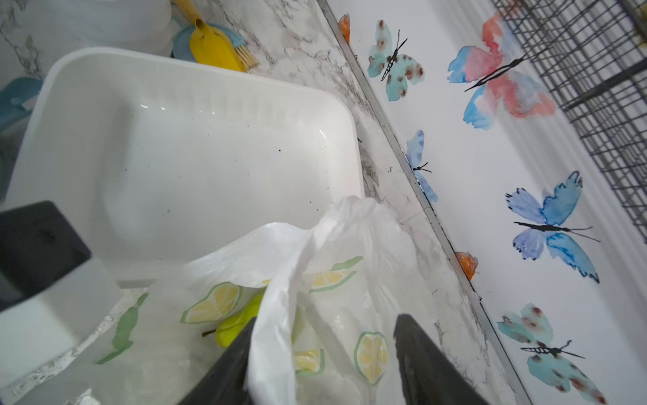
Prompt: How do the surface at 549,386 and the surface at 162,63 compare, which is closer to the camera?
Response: the surface at 162,63

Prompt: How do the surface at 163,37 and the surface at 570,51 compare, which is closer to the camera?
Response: the surface at 570,51

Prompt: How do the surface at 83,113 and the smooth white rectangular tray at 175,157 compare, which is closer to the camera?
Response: the surface at 83,113

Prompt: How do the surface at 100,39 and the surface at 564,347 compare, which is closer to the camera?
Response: the surface at 100,39

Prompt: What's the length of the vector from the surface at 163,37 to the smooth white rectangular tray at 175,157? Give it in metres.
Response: about 0.145 meters

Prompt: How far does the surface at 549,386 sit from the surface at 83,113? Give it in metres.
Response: about 0.773 meters

